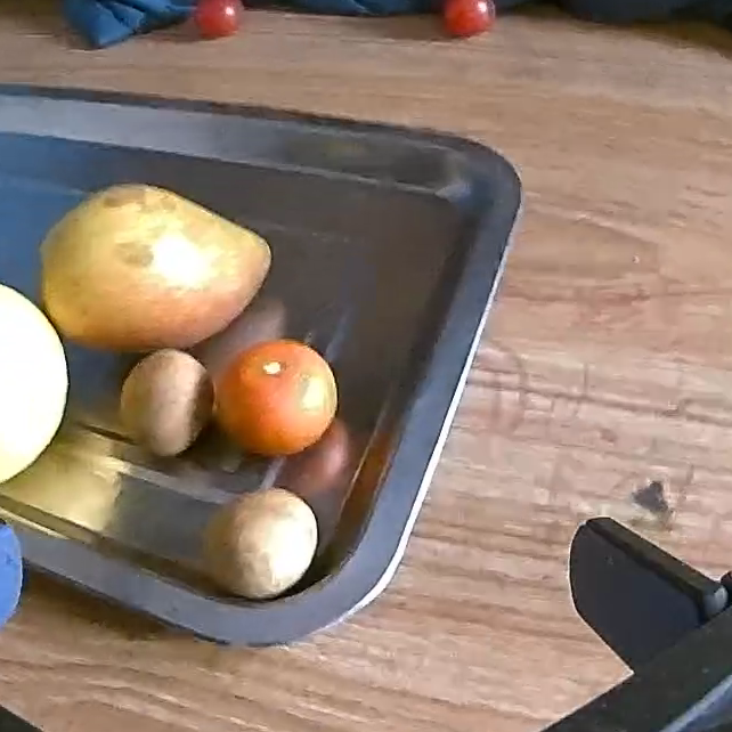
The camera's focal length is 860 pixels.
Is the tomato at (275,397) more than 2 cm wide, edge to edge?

yes

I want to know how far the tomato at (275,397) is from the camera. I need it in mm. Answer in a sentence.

The tomato at (275,397) sits 230 mm from the camera.

